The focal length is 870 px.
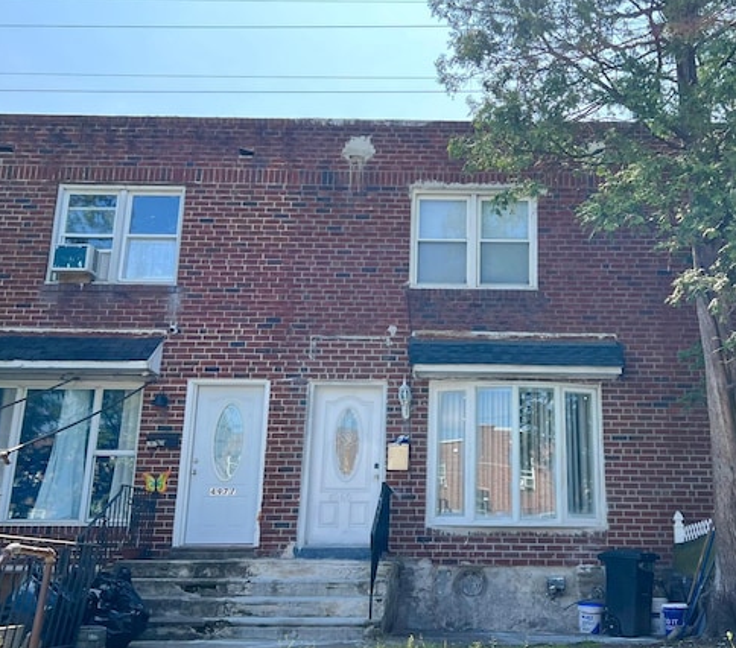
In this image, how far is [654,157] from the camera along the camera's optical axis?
903 cm

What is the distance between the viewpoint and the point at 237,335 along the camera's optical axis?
11.6m

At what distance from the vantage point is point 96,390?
37.8 feet

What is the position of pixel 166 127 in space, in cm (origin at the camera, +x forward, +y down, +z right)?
(1253, -282, -289)

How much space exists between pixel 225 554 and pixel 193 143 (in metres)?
5.76

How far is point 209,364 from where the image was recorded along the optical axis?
37.6 feet

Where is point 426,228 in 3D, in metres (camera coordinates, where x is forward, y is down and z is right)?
(12.11, -1.32, 0.82)

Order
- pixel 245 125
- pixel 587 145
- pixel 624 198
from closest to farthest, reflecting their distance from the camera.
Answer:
pixel 624 198, pixel 587 145, pixel 245 125

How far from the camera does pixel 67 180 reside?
488 inches

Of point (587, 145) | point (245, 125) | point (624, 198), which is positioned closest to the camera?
point (624, 198)

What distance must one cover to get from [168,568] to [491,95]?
21.9 ft

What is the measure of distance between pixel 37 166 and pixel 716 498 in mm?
9944

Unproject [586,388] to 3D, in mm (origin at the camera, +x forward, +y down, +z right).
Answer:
(11124, 835, 2815)

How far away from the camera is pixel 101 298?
11.9 metres

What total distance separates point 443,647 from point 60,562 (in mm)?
3582

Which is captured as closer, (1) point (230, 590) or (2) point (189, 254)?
(1) point (230, 590)

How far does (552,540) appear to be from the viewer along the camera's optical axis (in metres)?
10.5

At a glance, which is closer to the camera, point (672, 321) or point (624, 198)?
point (624, 198)

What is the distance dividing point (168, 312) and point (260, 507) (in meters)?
2.94

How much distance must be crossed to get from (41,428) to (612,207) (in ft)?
25.4

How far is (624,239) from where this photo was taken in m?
11.7

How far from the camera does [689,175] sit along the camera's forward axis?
8.50m
